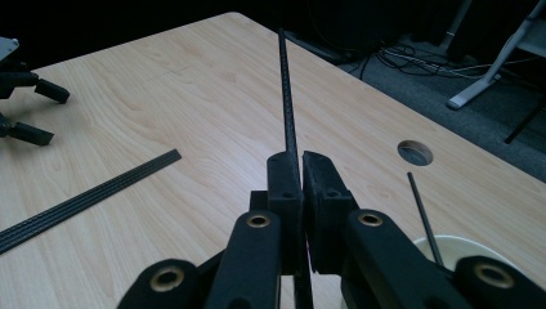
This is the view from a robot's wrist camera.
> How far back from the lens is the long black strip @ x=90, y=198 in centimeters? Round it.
About 32 cm from the camera.
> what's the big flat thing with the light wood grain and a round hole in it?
a table
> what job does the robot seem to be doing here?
it seems to be picking up long black strips and putting them in a white container.
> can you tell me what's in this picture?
a black gripper holds a thin dark strip over a light wooden table, with more dark strips lying to the left, a pale round container at the lower right and part of another gripper at the left edge.
